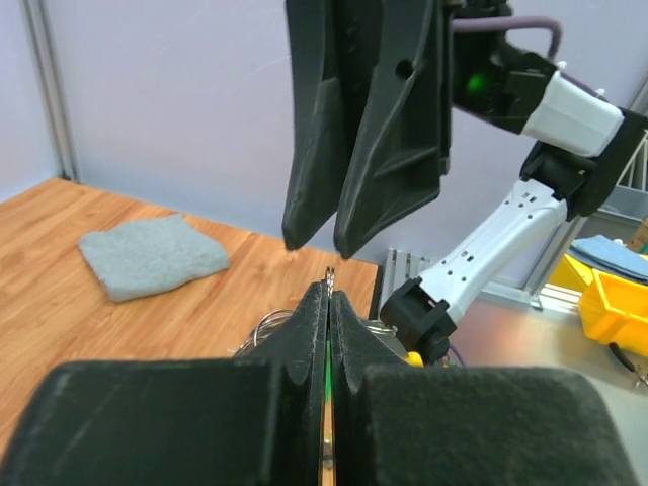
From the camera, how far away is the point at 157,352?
526 millimetres

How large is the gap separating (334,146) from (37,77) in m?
0.837

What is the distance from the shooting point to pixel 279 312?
0.627 m

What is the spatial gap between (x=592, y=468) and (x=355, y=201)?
0.421 feet

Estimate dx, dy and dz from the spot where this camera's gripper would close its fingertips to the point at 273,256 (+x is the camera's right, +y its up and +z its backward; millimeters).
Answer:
(-105, 0, -594)

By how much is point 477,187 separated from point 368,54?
0.607 meters

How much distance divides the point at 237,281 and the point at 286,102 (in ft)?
1.088

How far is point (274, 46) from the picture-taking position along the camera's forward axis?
26.19 inches

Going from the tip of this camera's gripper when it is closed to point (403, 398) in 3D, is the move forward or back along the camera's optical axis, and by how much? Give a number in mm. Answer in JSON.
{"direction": "back", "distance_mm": 117}

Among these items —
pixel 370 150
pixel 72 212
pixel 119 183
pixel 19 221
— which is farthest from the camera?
pixel 119 183

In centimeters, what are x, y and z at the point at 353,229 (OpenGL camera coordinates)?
(0.9, 0.7, -15.4)

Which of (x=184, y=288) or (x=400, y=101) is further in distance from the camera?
(x=184, y=288)

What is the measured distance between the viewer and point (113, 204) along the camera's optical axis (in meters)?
0.786

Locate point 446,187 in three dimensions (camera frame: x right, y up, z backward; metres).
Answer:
(0.219, 0.111, -0.749)

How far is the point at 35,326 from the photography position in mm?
524

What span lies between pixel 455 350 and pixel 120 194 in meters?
0.767

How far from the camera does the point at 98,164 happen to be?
856 millimetres

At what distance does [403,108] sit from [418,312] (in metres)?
0.347

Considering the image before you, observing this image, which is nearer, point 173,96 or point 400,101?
point 400,101

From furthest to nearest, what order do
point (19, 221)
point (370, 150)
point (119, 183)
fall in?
point (119, 183), point (19, 221), point (370, 150)

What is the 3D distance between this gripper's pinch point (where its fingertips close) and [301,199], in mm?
43

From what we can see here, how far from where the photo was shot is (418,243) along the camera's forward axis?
824 mm

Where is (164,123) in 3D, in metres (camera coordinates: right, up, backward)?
(-0.328, 0.244, -0.776)

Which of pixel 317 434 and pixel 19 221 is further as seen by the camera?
pixel 19 221

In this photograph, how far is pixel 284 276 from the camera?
0.701m

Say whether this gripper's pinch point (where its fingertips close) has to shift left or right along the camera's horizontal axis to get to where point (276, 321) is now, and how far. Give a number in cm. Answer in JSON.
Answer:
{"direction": "left", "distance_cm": 8.2}

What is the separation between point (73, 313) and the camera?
1.812ft
